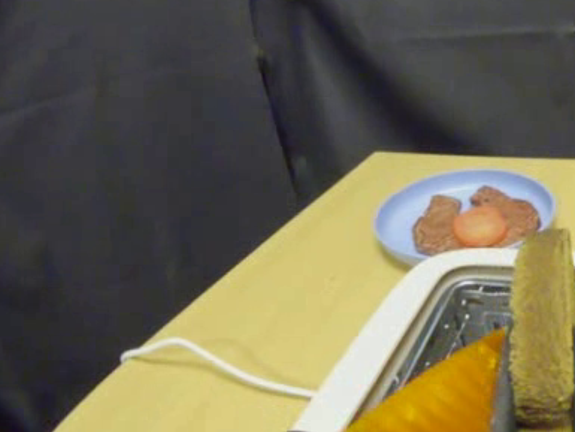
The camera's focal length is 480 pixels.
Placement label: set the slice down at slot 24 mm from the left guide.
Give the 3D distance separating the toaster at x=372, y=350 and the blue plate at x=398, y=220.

I'd say 398 mm.

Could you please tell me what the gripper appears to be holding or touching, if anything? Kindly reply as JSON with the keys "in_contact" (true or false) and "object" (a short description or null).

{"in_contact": true, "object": "brownish-yellow spongy slab resembling a slice of bread"}

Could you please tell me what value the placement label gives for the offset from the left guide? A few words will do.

24 mm

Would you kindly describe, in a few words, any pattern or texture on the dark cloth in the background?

Plain, with folds and creases

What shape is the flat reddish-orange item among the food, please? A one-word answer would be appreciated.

Round

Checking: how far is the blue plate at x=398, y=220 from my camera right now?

About 563 mm.

